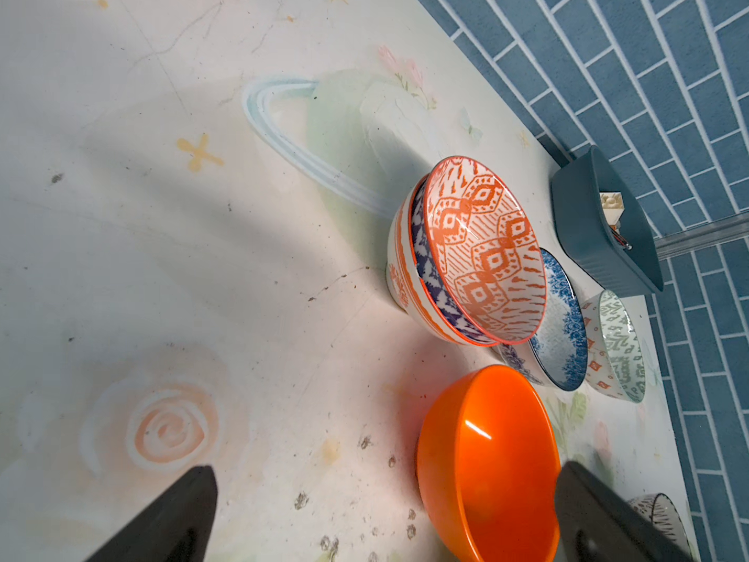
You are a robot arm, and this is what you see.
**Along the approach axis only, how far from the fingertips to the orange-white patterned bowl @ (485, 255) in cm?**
It's 18.8 centimetres.

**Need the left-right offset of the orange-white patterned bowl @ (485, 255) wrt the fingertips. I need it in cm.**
7.9 centimetres right, more or less.

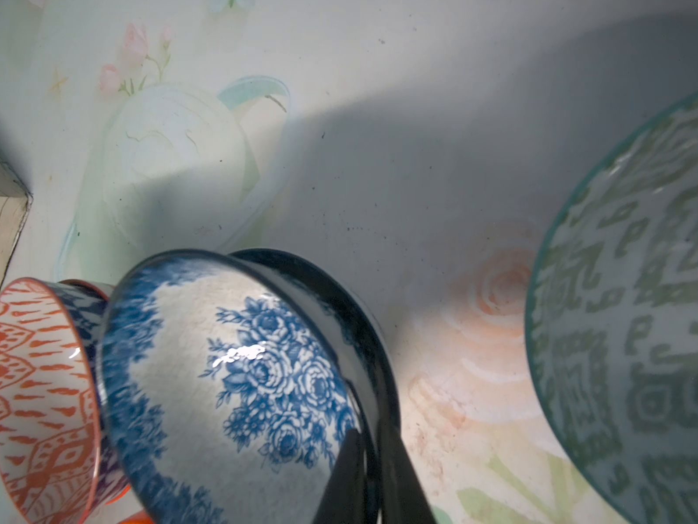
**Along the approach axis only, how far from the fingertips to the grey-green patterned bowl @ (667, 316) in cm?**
It's 3.2 centimetres.

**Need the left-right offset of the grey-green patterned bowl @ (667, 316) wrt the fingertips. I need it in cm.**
11.5 centimetres right, more or less.

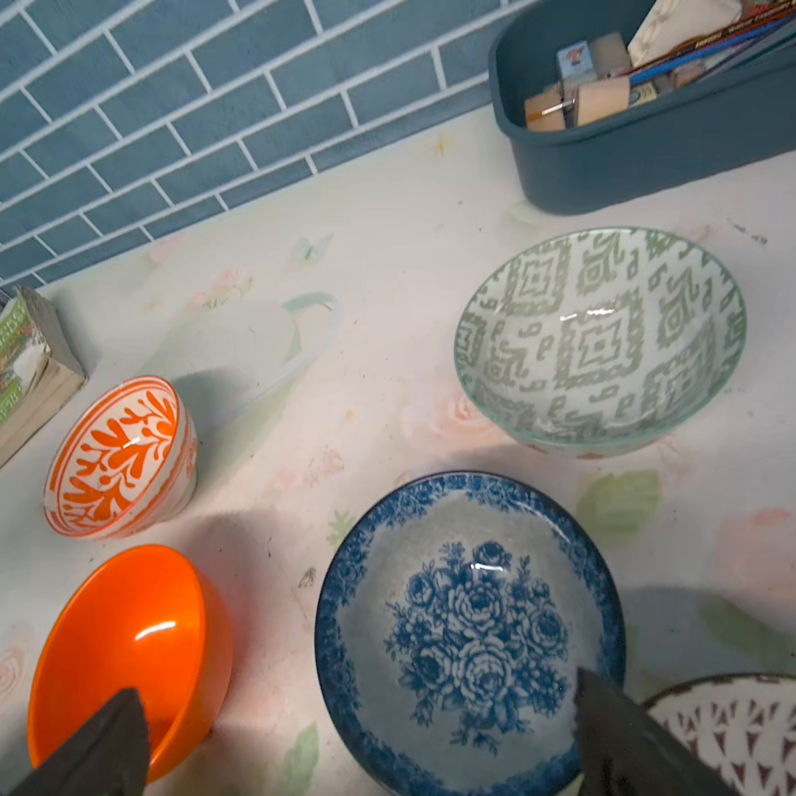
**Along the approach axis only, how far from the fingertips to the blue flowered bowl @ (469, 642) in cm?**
It's 9.4 centimetres.

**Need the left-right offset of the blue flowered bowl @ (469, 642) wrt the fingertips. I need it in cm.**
5.4 centimetres right, more or less.

